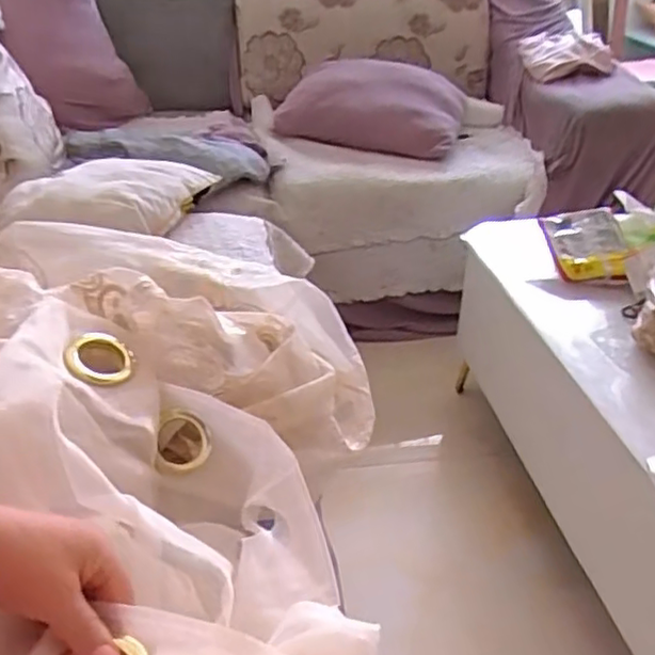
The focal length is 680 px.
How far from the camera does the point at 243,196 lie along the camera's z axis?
4.693 ft

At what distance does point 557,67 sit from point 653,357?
39.22 inches

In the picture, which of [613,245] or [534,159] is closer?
[613,245]

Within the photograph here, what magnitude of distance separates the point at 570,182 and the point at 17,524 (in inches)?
54.76

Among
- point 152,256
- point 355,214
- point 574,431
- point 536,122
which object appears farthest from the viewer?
point 536,122

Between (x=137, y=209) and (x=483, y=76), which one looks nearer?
(x=137, y=209)

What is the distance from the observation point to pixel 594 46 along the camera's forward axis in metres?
1.642

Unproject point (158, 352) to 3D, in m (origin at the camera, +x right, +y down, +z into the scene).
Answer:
(-0.166, 0.025, 0.671)

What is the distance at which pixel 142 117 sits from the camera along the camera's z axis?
179.6 centimetres

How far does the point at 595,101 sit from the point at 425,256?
57.8cm

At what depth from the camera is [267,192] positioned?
144.2 centimetres

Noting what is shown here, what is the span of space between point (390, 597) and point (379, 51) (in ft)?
4.662

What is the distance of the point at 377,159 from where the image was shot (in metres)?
1.600

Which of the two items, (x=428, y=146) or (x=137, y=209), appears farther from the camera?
(x=428, y=146)

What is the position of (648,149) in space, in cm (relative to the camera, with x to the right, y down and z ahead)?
(69.0, -38.2, 146.9)

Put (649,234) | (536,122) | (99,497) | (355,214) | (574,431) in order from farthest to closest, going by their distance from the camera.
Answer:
(536,122) → (355,214) → (574,431) → (649,234) → (99,497)

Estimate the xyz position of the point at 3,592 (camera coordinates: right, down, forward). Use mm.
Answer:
(-196, 160, 413)

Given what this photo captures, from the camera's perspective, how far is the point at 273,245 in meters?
1.271

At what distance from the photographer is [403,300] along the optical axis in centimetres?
161.3

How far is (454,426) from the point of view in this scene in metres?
1.438

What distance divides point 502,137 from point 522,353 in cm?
64.2

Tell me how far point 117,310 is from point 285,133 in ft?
3.555

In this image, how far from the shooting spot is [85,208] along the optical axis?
1.206 m
